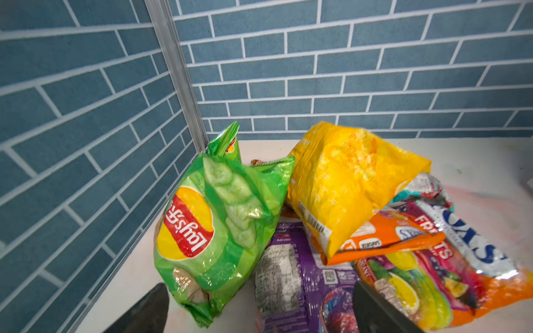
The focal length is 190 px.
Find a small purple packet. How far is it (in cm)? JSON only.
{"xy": [304, 292], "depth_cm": 17.4}
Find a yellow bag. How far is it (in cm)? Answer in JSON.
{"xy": [352, 171], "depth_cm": 16.7}
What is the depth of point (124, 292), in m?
0.24
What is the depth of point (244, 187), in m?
0.18
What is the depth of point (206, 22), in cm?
38.7
